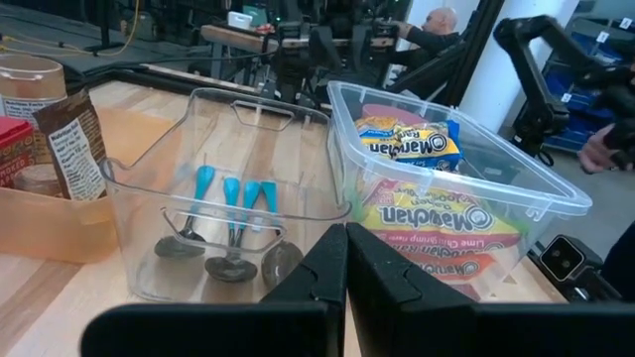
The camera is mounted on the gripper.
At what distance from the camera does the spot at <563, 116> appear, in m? Seen from the camera, the spot at <563, 116> lies at a depth of 0.74 m.
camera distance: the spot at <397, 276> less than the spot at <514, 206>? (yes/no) Yes
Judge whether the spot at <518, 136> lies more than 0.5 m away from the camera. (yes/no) Yes
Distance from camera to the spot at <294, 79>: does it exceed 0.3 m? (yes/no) Yes
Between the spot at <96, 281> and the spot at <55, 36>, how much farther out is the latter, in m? With the spot at <96, 281> set to zero depth, the spot at <55, 36> sits at 3.55 m.
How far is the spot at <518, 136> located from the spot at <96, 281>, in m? From the spot at <518, 136> to the spot at <96, 281> it is 0.91 m.
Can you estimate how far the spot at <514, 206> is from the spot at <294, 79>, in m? Measured point to point, the spot at <294, 79> and the spot at <514, 206> are 0.57 m apart.
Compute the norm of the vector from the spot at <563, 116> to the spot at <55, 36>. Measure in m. The straight-line distance between the spot at <563, 116> and the spot at <55, 36> is 5.09 m.
